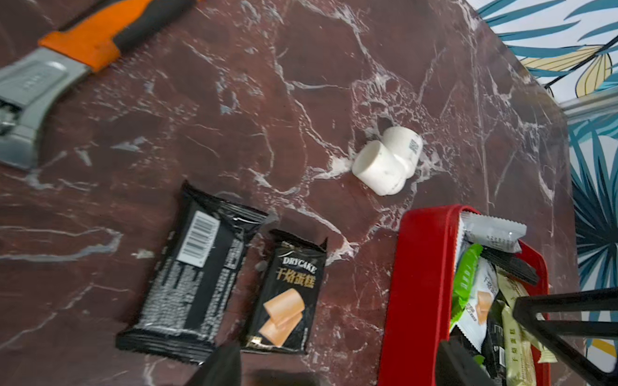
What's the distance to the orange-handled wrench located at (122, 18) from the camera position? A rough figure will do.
18 centimeters

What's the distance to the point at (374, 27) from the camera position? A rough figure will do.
31 centimeters

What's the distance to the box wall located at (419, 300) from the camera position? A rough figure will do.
25 centimeters

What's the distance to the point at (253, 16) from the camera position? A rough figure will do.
24 centimeters

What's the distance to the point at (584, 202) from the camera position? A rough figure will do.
61 centimeters

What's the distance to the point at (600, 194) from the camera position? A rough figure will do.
59 centimeters

